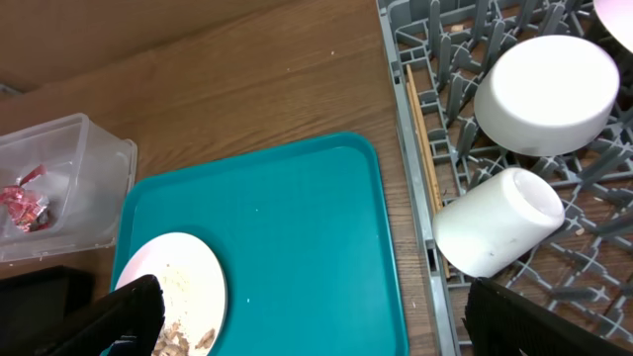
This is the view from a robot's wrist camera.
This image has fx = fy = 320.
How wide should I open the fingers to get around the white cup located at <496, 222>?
About 63 mm
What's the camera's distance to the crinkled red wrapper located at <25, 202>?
About 576 mm
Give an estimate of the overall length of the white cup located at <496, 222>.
About 100 mm
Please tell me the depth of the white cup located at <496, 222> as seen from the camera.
About 251 mm
